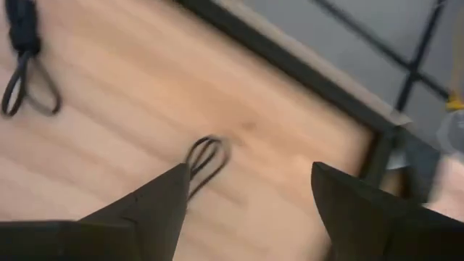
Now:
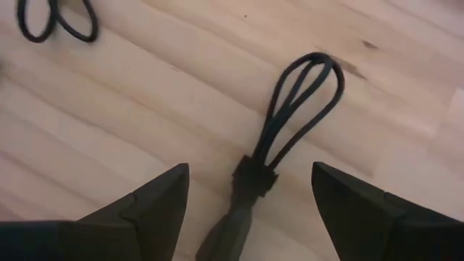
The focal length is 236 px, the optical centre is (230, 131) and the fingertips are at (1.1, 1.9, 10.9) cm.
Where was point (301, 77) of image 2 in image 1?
[202, 151]
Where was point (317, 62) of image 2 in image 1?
[212, 142]
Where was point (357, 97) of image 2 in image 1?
[239, 160]
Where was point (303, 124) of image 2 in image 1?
[204, 177]
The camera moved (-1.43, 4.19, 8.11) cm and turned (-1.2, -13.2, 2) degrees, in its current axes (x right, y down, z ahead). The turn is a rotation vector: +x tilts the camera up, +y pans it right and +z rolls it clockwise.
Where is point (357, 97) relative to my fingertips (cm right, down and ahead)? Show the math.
In image 1: (239, 160)
Lens distortion: small
Without the rotation = (239, 160) rotated by (1.2, 13.2, -2) degrees = (296, 155)
Disparity in x = 296 - 357 = -61 px
Pixels from centre = 296 - 230 = 66 px
Depth = (focal length * move right - pixels from centre * move ahead) / disparity = (236 * (-1.43) - 66 * 8.11) / (-61) = (-337.48 - 535.26) / (-61) = -872.74 / (-61) = 14.3 cm
Right of the camera = (x - centre x) * depth / focal length = (357 - 230) * 14.3 / 236 = 7.7 cm
Down from the camera = (y - centre y) * depth / focal length = (97 - 131) * 14.3 / 236 = -2.1 cm
Offset = (right, down, depth) - fingertips = (7.7, -2.1, 14.3) - (1.1, 1.9, 10.9) = (6.6, -4.0, 3.4) cm
If I closed now, would that point be between the fingertips? no
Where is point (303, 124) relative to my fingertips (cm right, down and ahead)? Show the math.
In image 1: (204, 177)
Lens distortion: small
Without the rotation = (204, 177) rotated by (1.2, 13.2, -2) degrees = (260, 172)
Disparity in y = 172 - 124 = 48 px
Pixels from centre = 172 - 131 = 41 px
Depth = (focal length * move down - pixels from centre * move ahead) / disparity = (236 * 4.19 - 41 * 8.11) / 48 = (988.84 - 332.51) / 48 = 656.33 / 48 = 13.7 cm
Right of the camera = (x - centre x) * depth / focal length = (303 - 230) * 13.7 / 236 = 4.2 cm
Down from the camera = (y - centre y) * depth / focal length = (124 - 131) * 13.7 / 236 = -0.4 cm
Offset = (right, down, depth) - fingertips = (4.2, -0.4, 13.7) - (1.1, 1.9, 10.9) = (3.1, -2.3, 2.8) cm
If I closed now, would that point be between the fingertips? no
